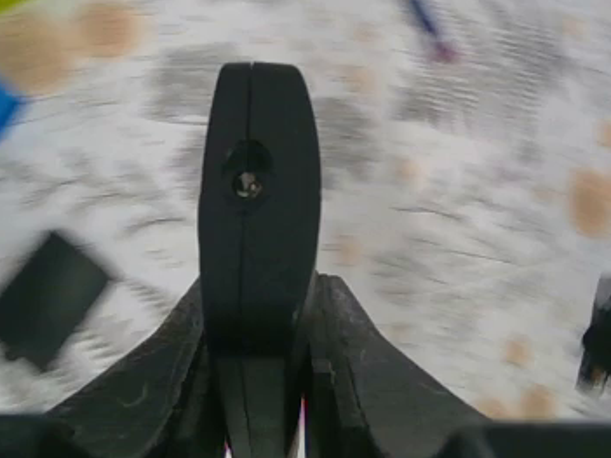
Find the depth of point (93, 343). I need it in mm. 337
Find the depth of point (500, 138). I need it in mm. 469
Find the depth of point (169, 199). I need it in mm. 360
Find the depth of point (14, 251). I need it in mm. 323
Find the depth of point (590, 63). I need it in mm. 516
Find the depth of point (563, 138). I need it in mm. 497
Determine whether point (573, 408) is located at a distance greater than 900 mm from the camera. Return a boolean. false
